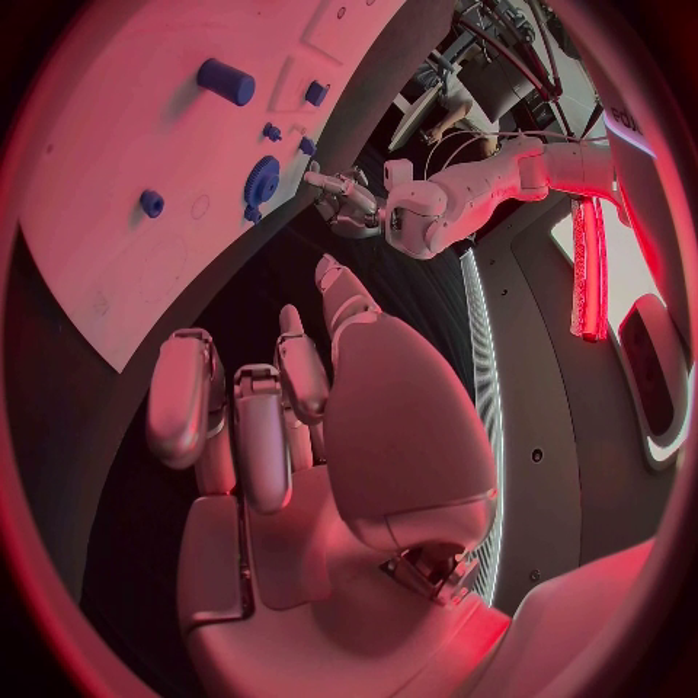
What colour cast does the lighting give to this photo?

The lighting gives much of the photo a strong pink-red cast.

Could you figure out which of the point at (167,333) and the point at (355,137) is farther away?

the point at (355,137)

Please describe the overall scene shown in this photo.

A robotic hand with several fingers occupies the foreground, and a second robotic arm with a hand extends from the right. A pale work surface at the upper left holds several blue parts, including a toothed wheel and a cylinder. A person's arms and various pieces of equipment are partly visible in the background.

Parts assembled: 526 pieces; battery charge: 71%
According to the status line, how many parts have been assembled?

526 pieces

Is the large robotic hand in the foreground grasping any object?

No, the foreground hand appears to be empty.

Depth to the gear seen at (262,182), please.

19.8 cm

